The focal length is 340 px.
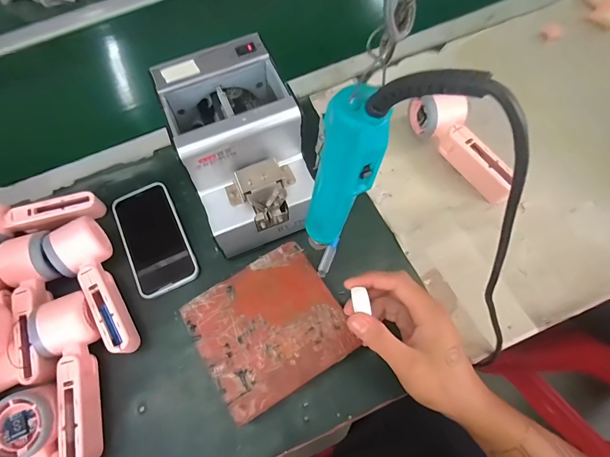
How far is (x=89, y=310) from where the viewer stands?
0.349 metres

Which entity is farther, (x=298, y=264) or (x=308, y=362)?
(x=298, y=264)

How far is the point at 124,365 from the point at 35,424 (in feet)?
0.295

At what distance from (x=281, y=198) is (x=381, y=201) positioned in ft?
0.502

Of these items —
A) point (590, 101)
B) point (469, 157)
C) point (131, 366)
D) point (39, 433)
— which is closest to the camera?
point (39, 433)

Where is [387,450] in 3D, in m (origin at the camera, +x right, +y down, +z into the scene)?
(0.114, 0.317, 0.503)

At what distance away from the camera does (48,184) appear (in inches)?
17.70

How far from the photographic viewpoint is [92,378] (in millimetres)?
344

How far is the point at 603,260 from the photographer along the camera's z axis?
41.8cm

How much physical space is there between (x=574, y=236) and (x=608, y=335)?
36.7 centimetres

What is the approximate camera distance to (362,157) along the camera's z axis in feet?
0.677

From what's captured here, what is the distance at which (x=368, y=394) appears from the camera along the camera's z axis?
36.0 centimetres

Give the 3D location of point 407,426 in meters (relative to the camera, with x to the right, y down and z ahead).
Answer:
(0.142, 0.282, 0.506)

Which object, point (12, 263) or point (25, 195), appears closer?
point (12, 263)

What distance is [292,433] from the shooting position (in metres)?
0.351

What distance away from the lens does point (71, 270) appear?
367 millimetres

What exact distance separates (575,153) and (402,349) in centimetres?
45.6

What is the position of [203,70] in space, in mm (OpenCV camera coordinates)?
(-106, -163, 347)

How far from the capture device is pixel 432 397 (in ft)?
0.999

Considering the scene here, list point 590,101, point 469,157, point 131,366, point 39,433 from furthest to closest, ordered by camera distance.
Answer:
point 590,101
point 469,157
point 131,366
point 39,433

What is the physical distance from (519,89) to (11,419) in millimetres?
780

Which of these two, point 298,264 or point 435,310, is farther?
point 298,264
